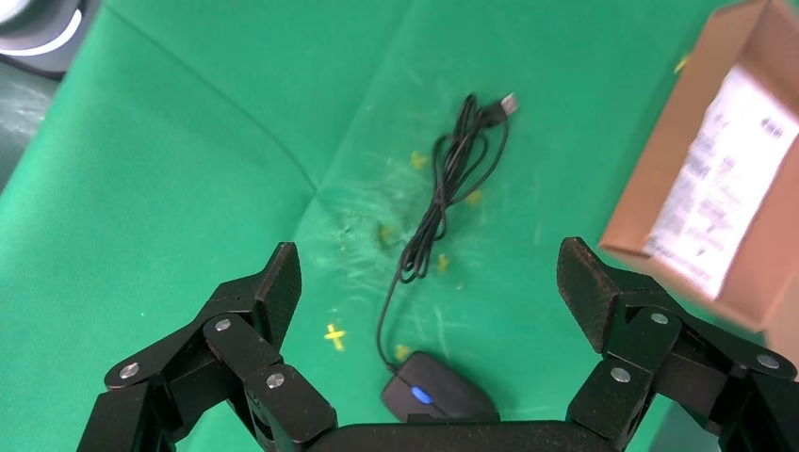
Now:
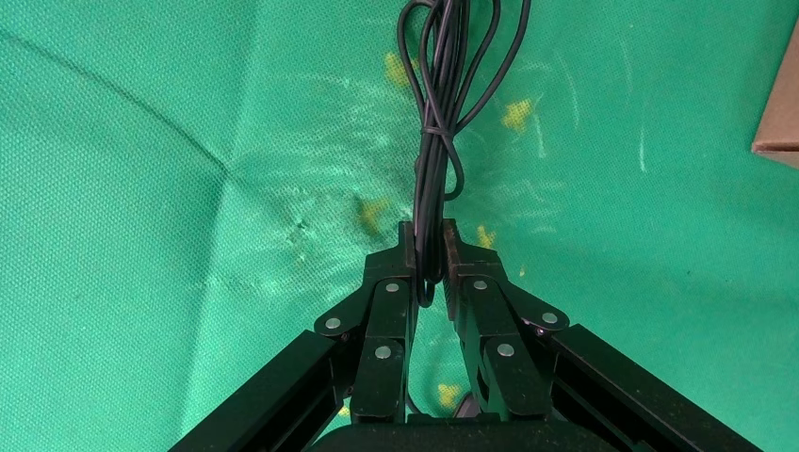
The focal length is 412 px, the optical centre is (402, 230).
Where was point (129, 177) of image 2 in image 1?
[267, 184]
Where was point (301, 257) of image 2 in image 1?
[342, 248]
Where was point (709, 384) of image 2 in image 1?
[559, 387]
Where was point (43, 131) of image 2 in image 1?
[234, 151]
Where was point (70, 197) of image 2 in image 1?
[234, 187]
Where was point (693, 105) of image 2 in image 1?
[568, 214]
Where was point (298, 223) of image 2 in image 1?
[346, 229]
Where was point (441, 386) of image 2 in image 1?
[399, 346]
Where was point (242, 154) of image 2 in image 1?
[327, 186]
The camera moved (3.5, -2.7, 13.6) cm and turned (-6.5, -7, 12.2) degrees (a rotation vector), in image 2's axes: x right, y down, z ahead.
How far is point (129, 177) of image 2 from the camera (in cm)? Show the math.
Match in image 1: (267, 184)
Lens distortion: small
Corrected for the turn = (267, 184) rotated by (6.5, 7, -12.2) degrees = (308, 163)
Disparity in x = 308 - 129 = 179 px
Pixels from centre = 308 - 402 = -94 px
Depth = (focal length × move right - pixels from centre × move ahead) / disparity = (412 × 3.5 - (-94) × 13.6) / 179 = (1442 - (-1278.4)) / 179 = 2720.4 / 179 = 15.2 cm
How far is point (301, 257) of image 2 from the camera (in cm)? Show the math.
Match in image 1: (342, 248)
Lens distortion: small
Corrected for the turn = (342, 248) rotated by (6.5, 7, -12.2) degrees = (393, 208)
Disparity in x = 393 - 301 = 92 px
Pixels from centre = 393 - 402 = -9 px
Depth = (focal length × move right - pixels from centre × move ahead) / disparity = (412 × 3.5 - (-9) × 13.6) / 92 = (1442 - (-122.4)) / 92 = 1564.4 / 92 = 17.0 cm
